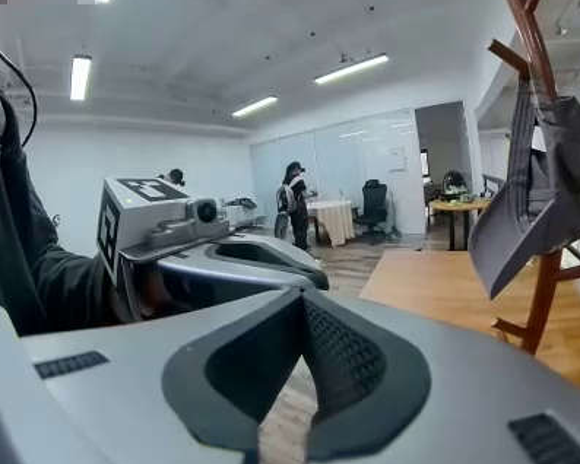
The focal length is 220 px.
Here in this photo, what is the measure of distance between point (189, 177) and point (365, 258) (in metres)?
4.13

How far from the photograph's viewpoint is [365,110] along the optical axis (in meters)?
3.62

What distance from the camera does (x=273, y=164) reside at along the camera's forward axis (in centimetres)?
523.5

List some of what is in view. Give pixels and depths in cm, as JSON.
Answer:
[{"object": "raised wooden platform", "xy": [465, 294], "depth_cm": 78.0}]

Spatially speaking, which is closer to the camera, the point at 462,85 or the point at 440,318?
the point at 440,318

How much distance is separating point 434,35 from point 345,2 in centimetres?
175.9

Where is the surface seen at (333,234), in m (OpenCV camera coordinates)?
(0.730, 0.047, 3.677)

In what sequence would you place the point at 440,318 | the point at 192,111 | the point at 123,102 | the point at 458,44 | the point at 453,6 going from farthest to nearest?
the point at 192,111 > the point at 123,102 > the point at 458,44 > the point at 453,6 > the point at 440,318

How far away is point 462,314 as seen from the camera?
0.68 meters

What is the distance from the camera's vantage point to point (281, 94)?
4.53 metres

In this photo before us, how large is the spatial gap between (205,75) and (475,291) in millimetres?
5075

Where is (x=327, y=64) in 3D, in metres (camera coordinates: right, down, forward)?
(0.730, -3.293, 3.561)

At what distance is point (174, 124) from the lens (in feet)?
13.36

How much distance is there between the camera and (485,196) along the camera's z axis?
2.30 meters

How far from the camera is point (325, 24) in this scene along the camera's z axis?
7.837ft

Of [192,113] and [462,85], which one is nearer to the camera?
[462,85]

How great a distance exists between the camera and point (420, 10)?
6.147ft

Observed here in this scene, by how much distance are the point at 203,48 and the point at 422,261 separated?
4145 millimetres
